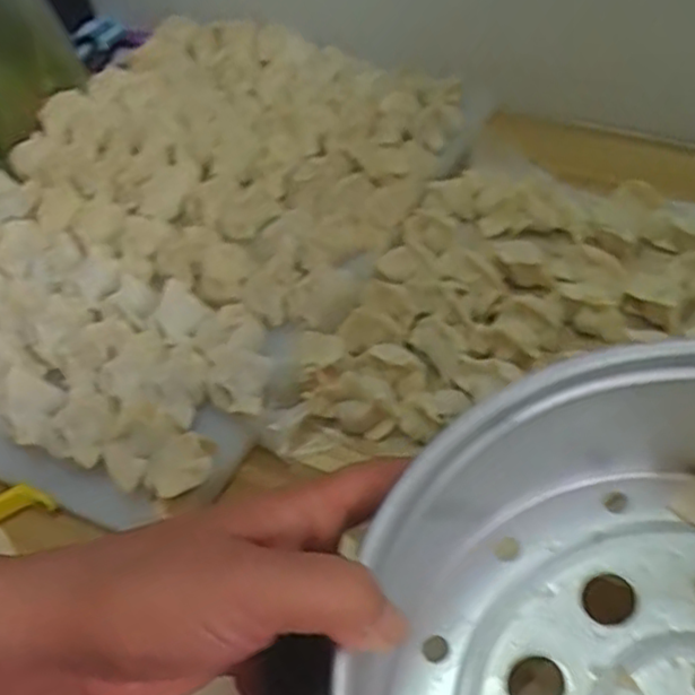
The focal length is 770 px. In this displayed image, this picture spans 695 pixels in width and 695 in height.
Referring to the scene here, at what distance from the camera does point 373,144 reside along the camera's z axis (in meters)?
0.59

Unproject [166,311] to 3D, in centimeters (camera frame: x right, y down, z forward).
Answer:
(-10.4, -1.9, 46.9)

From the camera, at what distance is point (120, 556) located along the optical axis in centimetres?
23.3

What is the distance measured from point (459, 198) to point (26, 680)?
42.6 centimetres

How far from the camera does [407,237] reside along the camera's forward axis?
1.688ft

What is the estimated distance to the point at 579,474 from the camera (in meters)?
0.34

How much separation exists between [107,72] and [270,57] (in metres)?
0.13

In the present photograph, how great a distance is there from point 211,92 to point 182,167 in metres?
0.09

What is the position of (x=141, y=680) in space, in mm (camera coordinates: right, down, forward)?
(-62, 100, 223)

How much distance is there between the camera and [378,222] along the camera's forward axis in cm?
53.1

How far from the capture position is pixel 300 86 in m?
0.63

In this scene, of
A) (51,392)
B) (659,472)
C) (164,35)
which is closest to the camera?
(659,472)

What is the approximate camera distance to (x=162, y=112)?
643 millimetres

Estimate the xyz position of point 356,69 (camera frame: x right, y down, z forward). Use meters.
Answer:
(0.010, -0.215, 0.652)

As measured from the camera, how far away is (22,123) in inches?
23.79

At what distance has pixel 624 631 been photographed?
299 millimetres

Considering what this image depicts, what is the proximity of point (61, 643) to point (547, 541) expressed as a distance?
0.21m

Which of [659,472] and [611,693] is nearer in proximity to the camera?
[611,693]

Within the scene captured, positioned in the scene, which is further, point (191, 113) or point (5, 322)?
point (191, 113)

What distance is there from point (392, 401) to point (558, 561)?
0.14 metres

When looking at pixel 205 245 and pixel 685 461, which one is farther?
pixel 205 245

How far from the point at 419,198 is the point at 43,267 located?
0.822 feet

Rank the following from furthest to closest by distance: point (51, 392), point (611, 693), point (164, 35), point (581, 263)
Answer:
point (164, 35), point (581, 263), point (51, 392), point (611, 693)
